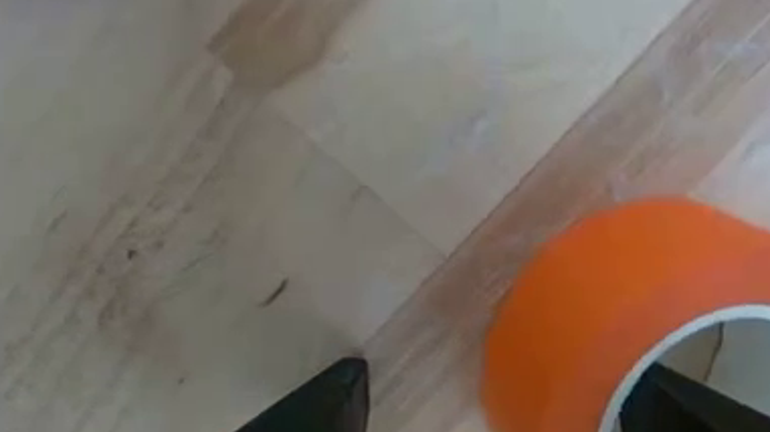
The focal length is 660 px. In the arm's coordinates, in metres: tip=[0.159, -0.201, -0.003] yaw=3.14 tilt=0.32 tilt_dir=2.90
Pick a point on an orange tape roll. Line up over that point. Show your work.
Orange tape roll: pixel (558, 350)
Where the gripper would land: (486, 379)
Error right in the picture ≈ 0.005 m
Error up in the picture ≈ 0.013 m
Picture right, in the arm's axes = (cos(yaw), sin(yaw)) = (cos(3.14), sin(3.14)) = (-1.000, 0.002)
Picture up, in the arm's axes = (-sin(yaw), cos(yaw)) = (-0.002, -1.000)
Move = error right · picture right + error up · picture up = 0.005 · (-1.000, 0.002) + 0.013 · (-0.002, -1.000) = (-0.005, -0.013) m
Target = tip + move = (0.159, -0.201) + (-0.005, -0.013) = (0.154, -0.214) m
Length of the move = √((-0.005)² + (-0.013)²) = 0.014 m
Lined up before moving (within 0.02 m)? 0.014 < 0.02, so yes
